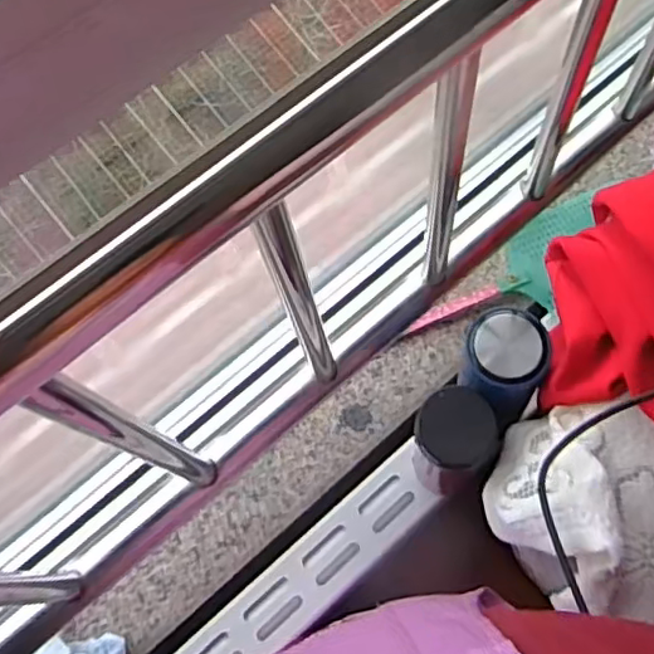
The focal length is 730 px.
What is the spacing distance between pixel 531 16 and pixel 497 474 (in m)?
0.45

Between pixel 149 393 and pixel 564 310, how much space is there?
430mm

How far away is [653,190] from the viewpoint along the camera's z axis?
52.2cm

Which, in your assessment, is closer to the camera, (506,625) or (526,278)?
(506,625)

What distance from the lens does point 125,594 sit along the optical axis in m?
0.72

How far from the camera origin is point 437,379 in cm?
75.6

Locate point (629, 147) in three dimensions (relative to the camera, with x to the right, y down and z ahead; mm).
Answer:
(351, -208, 814)

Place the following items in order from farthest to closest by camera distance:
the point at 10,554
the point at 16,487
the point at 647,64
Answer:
the point at 16,487 > the point at 10,554 > the point at 647,64

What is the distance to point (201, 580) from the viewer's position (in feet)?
2.36

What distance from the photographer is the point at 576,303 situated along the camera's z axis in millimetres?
544

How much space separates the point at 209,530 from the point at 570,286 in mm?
413

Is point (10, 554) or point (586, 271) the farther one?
point (10, 554)

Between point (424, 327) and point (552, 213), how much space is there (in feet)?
0.64

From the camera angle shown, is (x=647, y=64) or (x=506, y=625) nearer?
(x=506, y=625)

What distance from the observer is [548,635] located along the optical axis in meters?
0.32

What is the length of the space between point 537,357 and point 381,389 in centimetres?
24.9

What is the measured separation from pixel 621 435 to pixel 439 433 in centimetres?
12.8

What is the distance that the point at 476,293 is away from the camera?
2.531ft

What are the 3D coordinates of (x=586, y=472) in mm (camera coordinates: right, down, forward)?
(172, 94, 490)

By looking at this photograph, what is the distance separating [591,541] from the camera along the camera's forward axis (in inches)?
17.54

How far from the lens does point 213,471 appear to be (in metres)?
0.61

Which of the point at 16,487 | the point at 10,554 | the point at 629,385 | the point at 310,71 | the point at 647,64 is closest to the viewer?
the point at 310,71

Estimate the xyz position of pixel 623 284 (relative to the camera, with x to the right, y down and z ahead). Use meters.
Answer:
(0.210, -0.031, 0.509)
